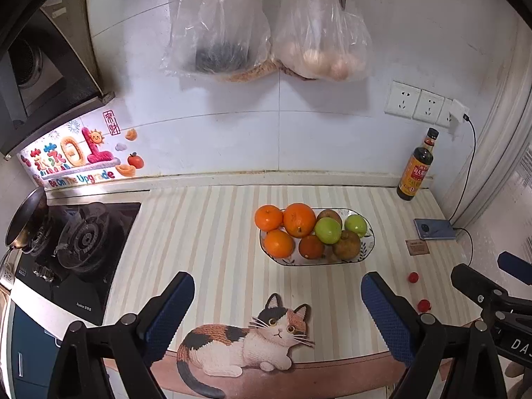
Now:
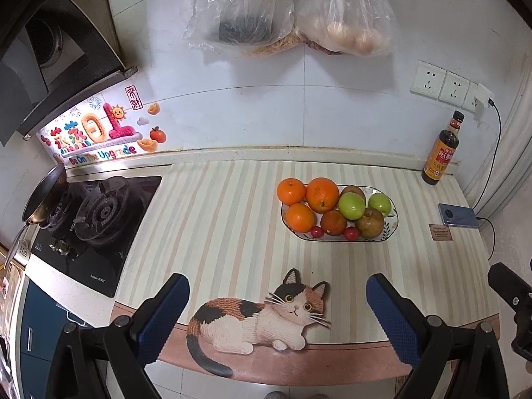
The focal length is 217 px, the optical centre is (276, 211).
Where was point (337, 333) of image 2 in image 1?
[321, 352]
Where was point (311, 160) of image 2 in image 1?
[286, 183]
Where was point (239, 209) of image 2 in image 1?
[218, 236]
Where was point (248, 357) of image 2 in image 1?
[238, 379]
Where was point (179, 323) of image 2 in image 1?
[169, 349]
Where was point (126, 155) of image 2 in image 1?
[105, 179]
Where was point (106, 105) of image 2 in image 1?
[84, 129]
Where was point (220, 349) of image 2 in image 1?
[210, 373]
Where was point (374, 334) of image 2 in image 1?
[356, 350]
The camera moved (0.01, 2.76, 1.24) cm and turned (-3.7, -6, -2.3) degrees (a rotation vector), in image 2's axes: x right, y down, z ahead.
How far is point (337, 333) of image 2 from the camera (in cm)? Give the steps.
Same point in image 1: (321, 352)
Lens distortion: too large to triangulate
Estimated depth ~ 34.3 cm
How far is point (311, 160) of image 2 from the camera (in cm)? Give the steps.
Same point in image 1: (286, 183)
Lens distortion: small
Without the rotation = (286, 183) rotated by (3.7, 6, 2.3) degrees = (311, 169)
Parallax in y = 169 - 160 = 9 px, too small to triangulate
Estimated depth ~ 60.5 cm
